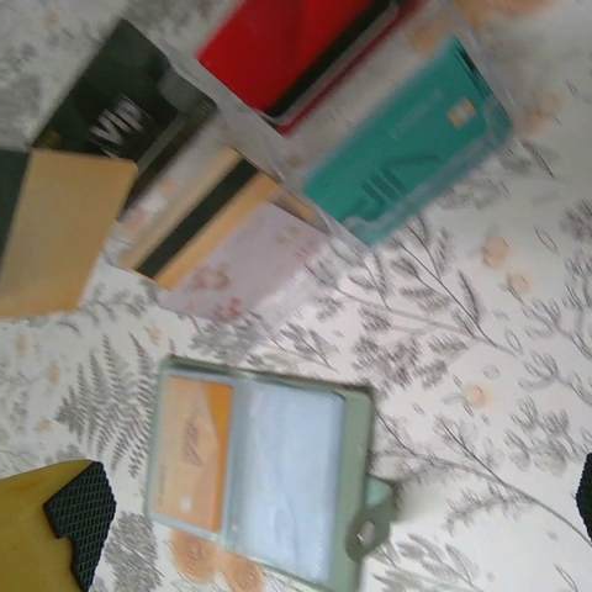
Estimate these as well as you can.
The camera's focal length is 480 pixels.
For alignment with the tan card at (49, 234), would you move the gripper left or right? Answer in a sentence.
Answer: To line up with the tan card at (49, 234), the gripper must shift left.
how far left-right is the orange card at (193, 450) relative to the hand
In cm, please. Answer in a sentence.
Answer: Lining my fingers up with the orange card at (193, 450) takes a sideways move of 8.9 centimeters left.
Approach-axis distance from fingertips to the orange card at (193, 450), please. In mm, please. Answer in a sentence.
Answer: The remaining forward travel before the fingers are even with the orange card at (193, 450) is 157 millimeters.
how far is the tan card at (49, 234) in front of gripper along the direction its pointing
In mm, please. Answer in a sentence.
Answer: The axial distance from the jaws to the tan card at (49, 234) is 100 millimeters.
